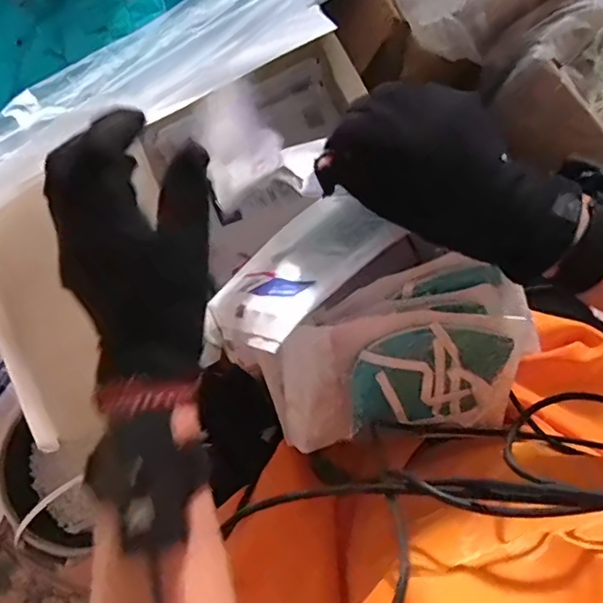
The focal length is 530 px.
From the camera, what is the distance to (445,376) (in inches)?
16.27

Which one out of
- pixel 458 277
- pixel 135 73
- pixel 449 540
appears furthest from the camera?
pixel 135 73

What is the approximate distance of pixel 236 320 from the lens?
38.1cm

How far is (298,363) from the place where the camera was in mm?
400

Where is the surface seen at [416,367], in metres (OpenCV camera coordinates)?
(0.086, 0.050, 0.400)

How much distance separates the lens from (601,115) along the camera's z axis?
54.2cm

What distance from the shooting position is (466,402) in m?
0.429

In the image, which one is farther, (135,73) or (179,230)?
(135,73)

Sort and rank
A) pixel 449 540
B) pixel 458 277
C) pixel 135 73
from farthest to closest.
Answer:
pixel 135 73
pixel 458 277
pixel 449 540

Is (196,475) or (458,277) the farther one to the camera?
(458,277)

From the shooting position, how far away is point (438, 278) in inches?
15.43

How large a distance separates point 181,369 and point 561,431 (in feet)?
1.047

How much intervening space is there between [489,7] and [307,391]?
0.429 metres

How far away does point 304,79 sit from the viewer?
554mm

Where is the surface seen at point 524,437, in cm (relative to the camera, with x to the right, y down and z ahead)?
(17.6, 10.8, 42.2)

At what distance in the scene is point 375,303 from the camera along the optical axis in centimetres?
40.4

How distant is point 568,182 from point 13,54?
524 millimetres

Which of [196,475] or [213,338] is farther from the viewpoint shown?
[213,338]

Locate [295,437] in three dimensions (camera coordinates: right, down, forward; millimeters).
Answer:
(-5, 115, 451)

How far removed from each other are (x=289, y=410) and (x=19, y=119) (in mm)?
333

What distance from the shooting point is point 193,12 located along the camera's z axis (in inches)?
16.86

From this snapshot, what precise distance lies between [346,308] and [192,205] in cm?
14.8

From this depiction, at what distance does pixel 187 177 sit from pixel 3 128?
0.778ft
